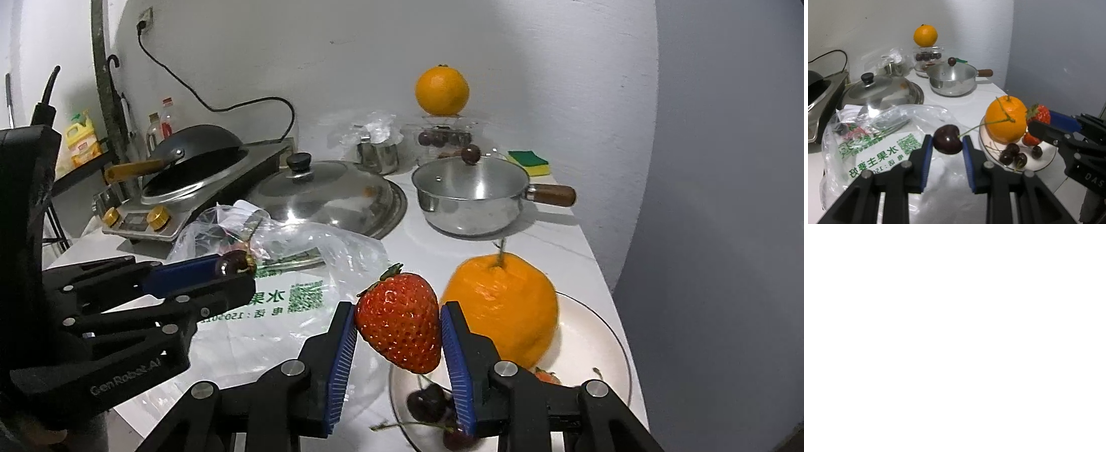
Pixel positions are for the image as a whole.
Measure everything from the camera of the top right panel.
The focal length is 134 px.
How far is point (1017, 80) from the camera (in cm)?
54.6
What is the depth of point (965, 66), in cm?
46.2
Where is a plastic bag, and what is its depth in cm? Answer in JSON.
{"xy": [877, 148], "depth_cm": 25.6}
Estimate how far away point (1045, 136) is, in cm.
10.1
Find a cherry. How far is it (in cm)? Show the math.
Pixel: (947, 142)
Endpoints: (943, 125), (949, 155)
Span in the image = sqrt((949 - 943)^2 + (155 - 125)^2) = 31 px
Physical span ≈ 2.8 cm
Distance = focal length * physical span / span in the image = 134 * 2.8 / 31 = 12.1 cm
